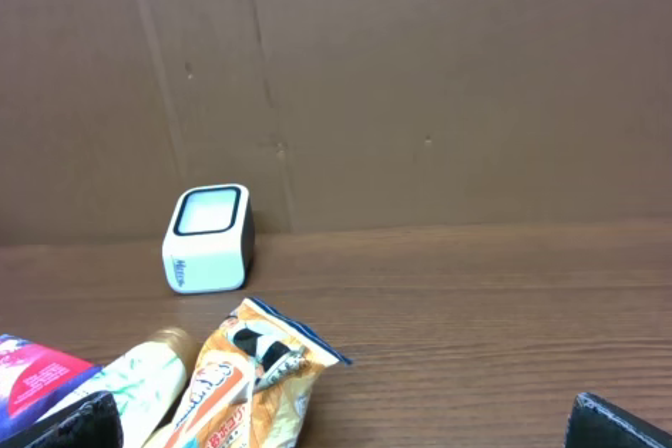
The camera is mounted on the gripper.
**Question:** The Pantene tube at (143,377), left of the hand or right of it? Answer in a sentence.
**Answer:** With the gripper as reference, the Pantene tube at (143,377) sits to the left.

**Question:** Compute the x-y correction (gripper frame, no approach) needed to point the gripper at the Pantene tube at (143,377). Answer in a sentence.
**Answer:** In the tool frame, pointing the fingers straight at the Pantene tube at (143,377) calls for a shift of 14.6 centimeters to the left and 15.5 centimeters down.

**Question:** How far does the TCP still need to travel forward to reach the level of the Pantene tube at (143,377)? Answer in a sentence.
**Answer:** Along the gripper's pointing direction, the Pantene tube at (143,377) lies ahead of the fingertips by 19.4 centimeters.

